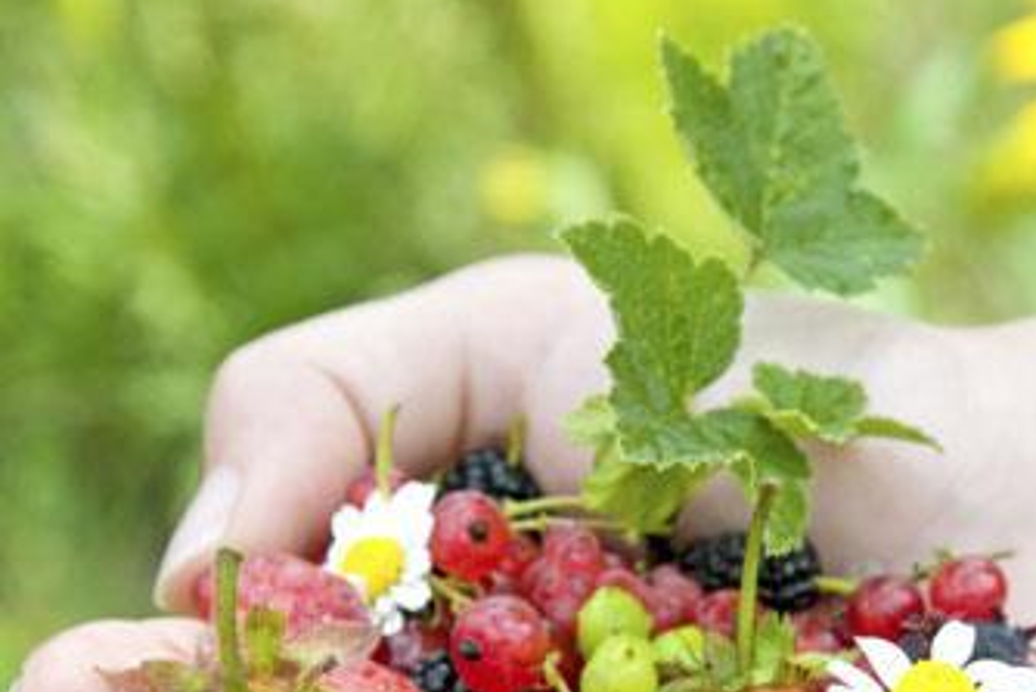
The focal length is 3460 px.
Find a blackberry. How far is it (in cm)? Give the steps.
Location: (770, 575)
Endpoints: (677, 557), (817, 588)
Size in pixels = √((817 − 677)² + (588 − 557)²) = 143 px
Physical size ≈ 1.6 cm
Depth = focal length × physical size ÷ size in pixels = 3460 × 1.6 ÷ 143 = 38.7 cm
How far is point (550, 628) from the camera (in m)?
0.367
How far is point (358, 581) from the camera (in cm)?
37.1
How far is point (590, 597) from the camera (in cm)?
36.8
